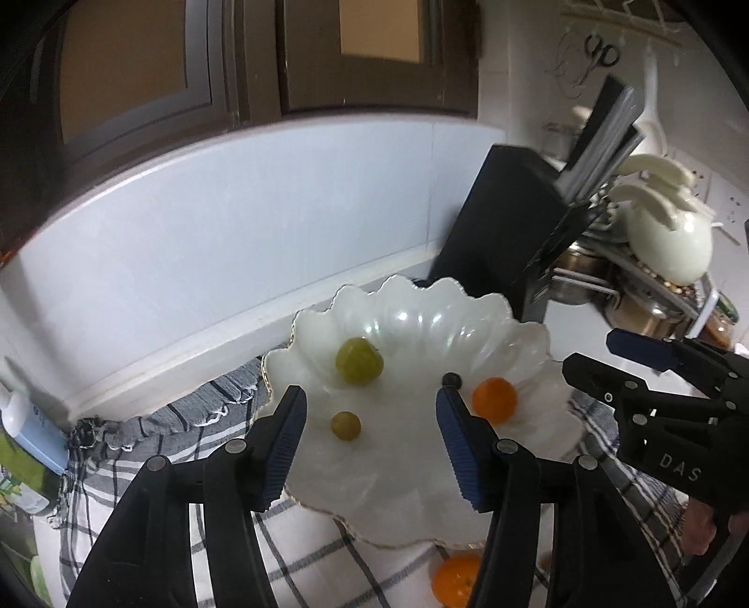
As the camera sees it, on which side, right or left, is the brownish-yellow round fruit at <344, 425> free to be touched without a sideways swipe also catching the orange at <495, 397>?
A: left
B: right
A
Suppose a straight sweep across the picture passes the orange at <495, 397> and then the brownish-yellow round fruit at <344, 425>. Does it end on the left or right side?
A: right
B: left
B
